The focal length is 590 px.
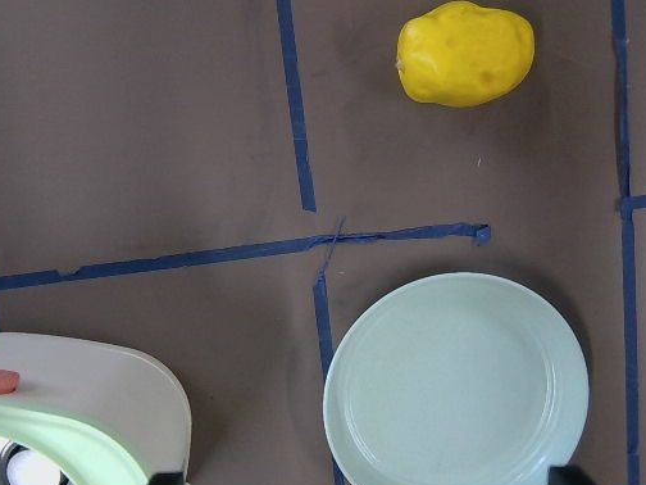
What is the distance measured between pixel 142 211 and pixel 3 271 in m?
0.113

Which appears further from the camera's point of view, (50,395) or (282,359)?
(282,359)

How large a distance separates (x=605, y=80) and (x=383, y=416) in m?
0.297

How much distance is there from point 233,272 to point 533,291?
0.220 metres

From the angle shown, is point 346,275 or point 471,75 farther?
point 346,275

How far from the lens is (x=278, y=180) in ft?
1.423

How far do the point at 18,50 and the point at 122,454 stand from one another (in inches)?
11.36

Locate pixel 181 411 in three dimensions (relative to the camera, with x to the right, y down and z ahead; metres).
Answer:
(-0.099, 0.118, 0.411)

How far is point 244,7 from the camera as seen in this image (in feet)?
1.368

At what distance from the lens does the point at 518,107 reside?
434 mm

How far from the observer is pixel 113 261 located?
437 millimetres

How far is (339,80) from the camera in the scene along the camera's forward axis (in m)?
0.426

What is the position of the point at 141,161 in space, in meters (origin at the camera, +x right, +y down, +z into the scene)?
(-0.130, -0.058, 0.428)

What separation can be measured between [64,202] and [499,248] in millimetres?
322

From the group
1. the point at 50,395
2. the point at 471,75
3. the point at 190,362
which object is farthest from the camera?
the point at 190,362

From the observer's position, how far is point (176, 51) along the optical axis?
16.50 inches

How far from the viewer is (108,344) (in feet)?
1.405

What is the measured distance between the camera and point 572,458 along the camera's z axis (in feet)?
1.552

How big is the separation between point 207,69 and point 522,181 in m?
0.243

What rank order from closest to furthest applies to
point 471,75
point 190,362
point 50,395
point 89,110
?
point 50,395 < point 471,75 < point 89,110 < point 190,362

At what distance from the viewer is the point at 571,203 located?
0.445 m

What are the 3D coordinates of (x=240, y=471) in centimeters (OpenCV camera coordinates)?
(-6.5, 18.1, 46.3)

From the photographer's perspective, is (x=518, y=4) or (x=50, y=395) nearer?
(x=50, y=395)
